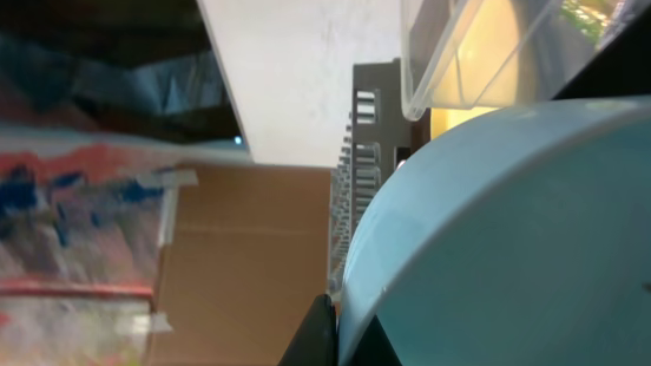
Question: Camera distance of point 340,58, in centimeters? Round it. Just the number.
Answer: 74

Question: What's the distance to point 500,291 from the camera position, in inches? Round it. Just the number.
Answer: 5

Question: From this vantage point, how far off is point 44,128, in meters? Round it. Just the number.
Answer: 1.29

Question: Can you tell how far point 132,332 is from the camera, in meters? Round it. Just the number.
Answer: 1.11

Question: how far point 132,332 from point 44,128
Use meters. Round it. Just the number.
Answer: 0.74

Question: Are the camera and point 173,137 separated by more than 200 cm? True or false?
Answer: false

